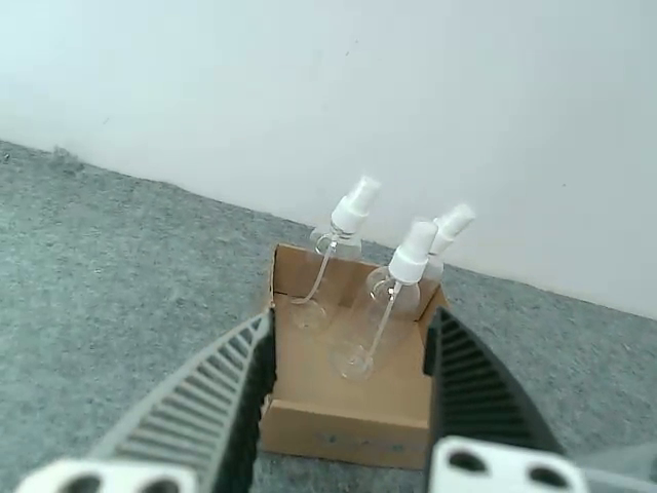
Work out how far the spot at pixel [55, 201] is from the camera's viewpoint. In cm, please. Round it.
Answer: about 37 cm
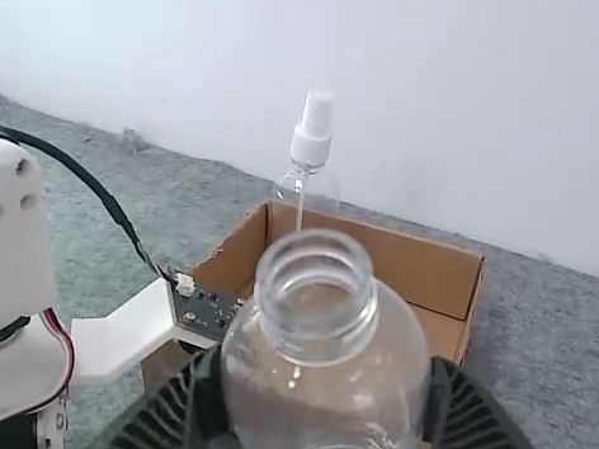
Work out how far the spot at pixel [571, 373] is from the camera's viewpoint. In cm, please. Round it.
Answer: about 33 cm
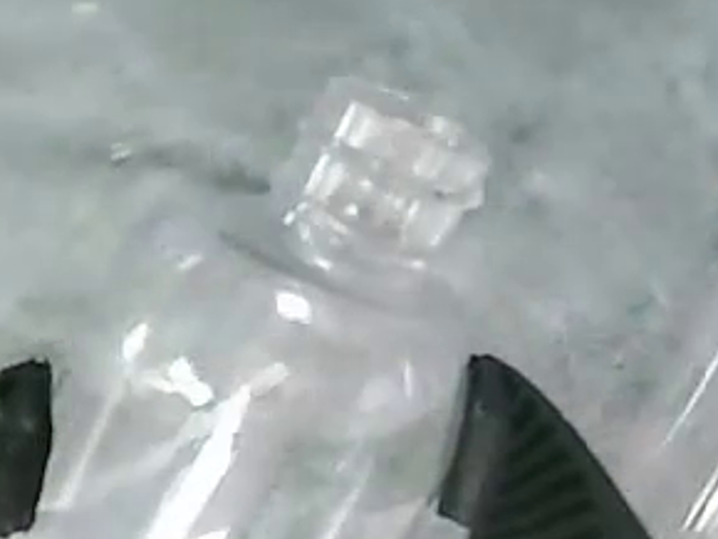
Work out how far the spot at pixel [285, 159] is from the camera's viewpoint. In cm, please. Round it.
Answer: about 18 cm
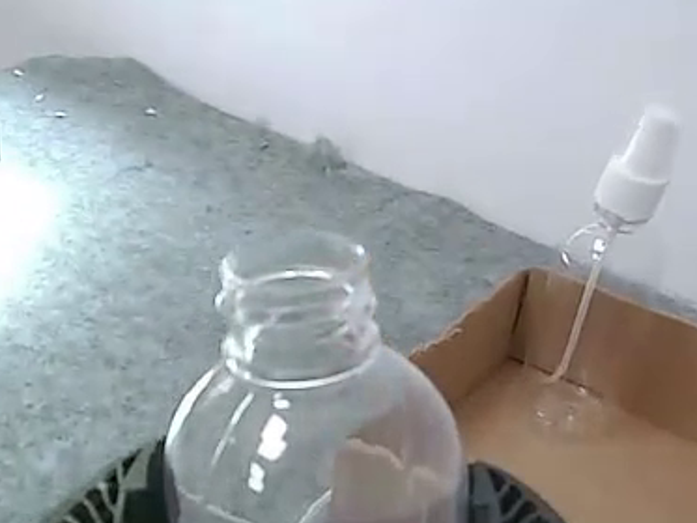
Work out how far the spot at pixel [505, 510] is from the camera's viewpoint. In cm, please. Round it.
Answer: about 11 cm
